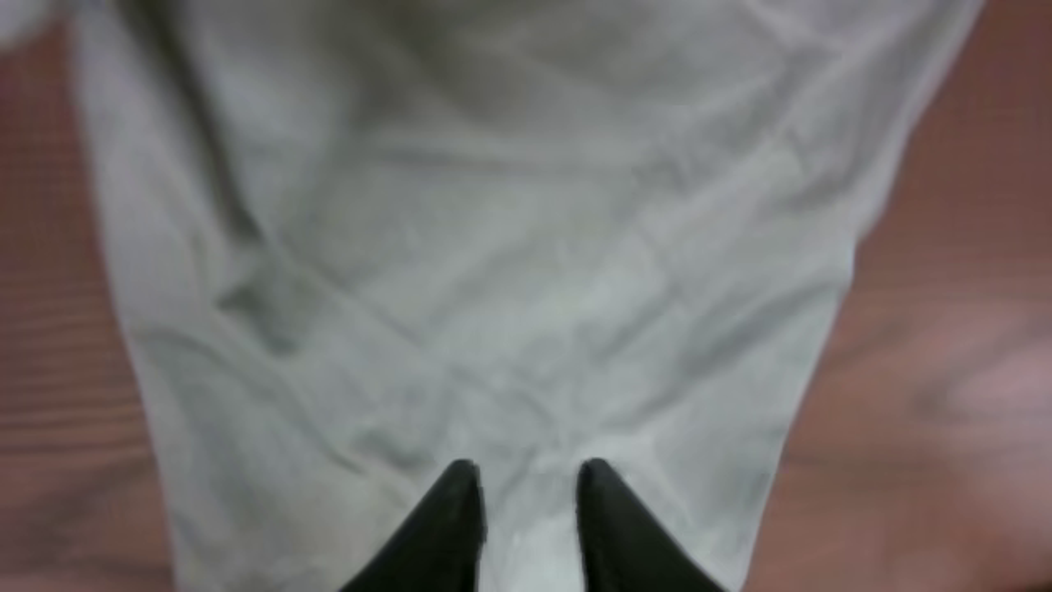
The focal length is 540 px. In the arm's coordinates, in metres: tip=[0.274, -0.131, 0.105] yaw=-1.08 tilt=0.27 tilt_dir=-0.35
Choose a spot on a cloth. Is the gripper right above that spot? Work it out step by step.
Cloth: pixel (487, 216)
Where the gripper would land: (466, 304)
Offset right in the picture ≈ 0.008 m
Offset up in the picture ≈ 0.034 m
Picture right, in the arm's axes = (cos(yaw), sin(yaw)) = (cos(-1.08), sin(-1.08)) = (0.471, -0.882)
Picture up, in the arm's axes = (-sin(yaw), cos(yaw)) = (0.882, 0.471)
Move = offset right × picture right + offset up × picture up = 0.008 × (0.471, -0.882) + 0.034 × (0.882, 0.471) = (0.034, 0.009) m
New position = tip + move = (0.274, -0.131) + (0.034, 0.009) = (0.308, -0.122) m
Distance to move = √(0.034² + 0.009²) = 0.035 m
Lined up (within 0.02 m)? 0.035 ≥ 0.02, so no
